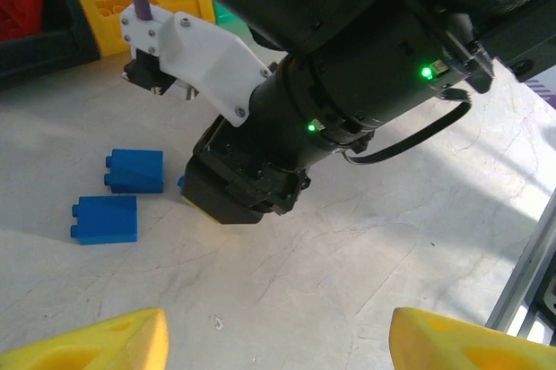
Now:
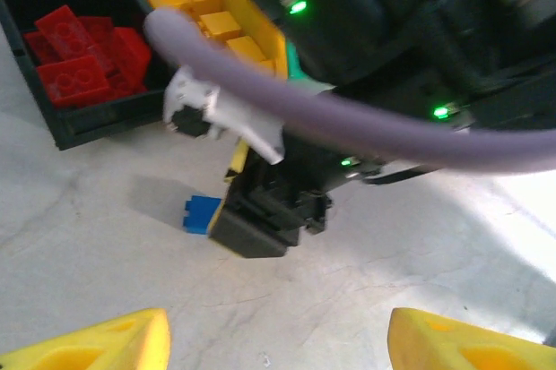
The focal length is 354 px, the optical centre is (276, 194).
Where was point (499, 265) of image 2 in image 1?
[462, 199]
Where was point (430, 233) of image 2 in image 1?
[388, 172]
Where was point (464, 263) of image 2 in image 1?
[426, 200]
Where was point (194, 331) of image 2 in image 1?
[127, 301]
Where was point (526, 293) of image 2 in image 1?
[492, 223]
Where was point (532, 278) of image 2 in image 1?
[495, 208]
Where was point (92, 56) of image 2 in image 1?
out of view
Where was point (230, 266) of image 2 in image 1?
[167, 224]
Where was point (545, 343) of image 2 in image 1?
[515, 270]
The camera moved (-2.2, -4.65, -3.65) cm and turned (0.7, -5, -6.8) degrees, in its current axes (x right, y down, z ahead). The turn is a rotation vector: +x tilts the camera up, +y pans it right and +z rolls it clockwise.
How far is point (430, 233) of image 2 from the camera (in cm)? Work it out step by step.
In image 1: (388, 172)
Lens distortion: small
Corrected for the turn = (388, 172) rotated by (-0.7, 5, 6.8) degrees = (425, 191)
Shift in y = 191 - 233 = -42 px
Pixels from centre = 191 - 194 = -3 px
Depth = (focal length * move down - pixels from centre * move ahead) / shift = (354 * (-4.65) - (-3) * (-3.65)) / (-42) = (-1646.1 - 10.95) / (-42) = -1657.05 / (-42) = 39.5 cm
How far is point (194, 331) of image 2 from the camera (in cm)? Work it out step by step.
In image 1: (127, 301)
Lens distortion: small
Corrected for the turn = (127, 301) rotated by (-0.7, 5, 6.8) degrees = (150, 286)
Shift in y = 286 - 331 = -45 px
Pixels from centre = 286 - 194 = 92 px
Depth = (focal length * move down - pixels from centre * move ahead) / shift = (354 * (-4.65) - 92 * (-3.65)) / (-45) = (-1646.1 - (-335.8)) / (-45) = -1310.3 / (-45) = 29.1 cm
